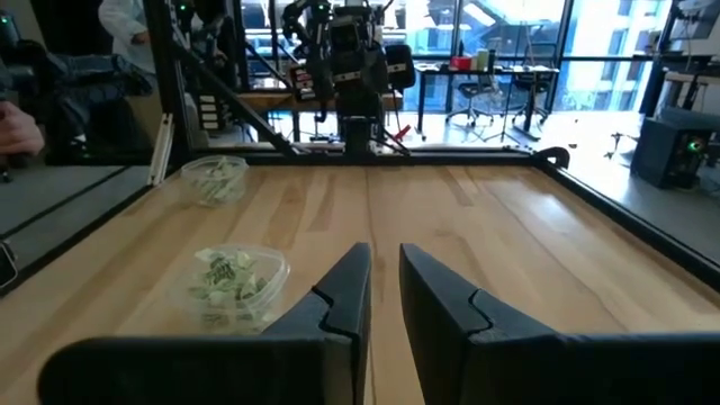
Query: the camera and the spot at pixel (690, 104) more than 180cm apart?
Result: Yes
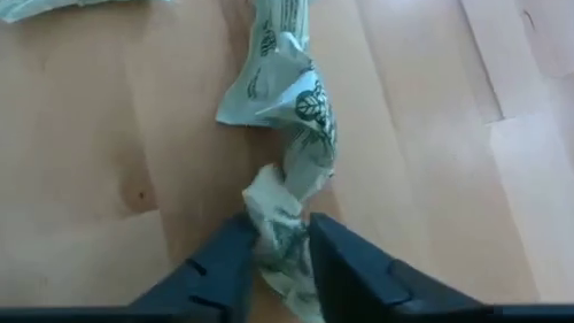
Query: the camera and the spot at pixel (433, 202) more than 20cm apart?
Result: No
